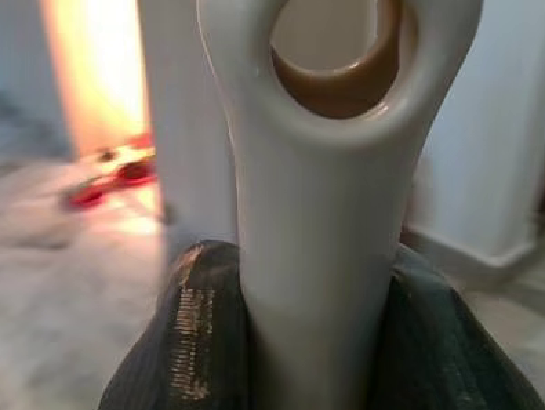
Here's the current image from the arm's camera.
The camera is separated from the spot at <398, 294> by 3.0 inches.
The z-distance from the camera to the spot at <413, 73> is 2.4 inches.
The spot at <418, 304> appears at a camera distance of 2.9 inches.
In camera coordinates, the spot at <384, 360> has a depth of 3.0 inches.
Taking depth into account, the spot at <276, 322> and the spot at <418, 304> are 0.7 inches apart.
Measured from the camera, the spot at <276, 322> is 2.9 inches away.
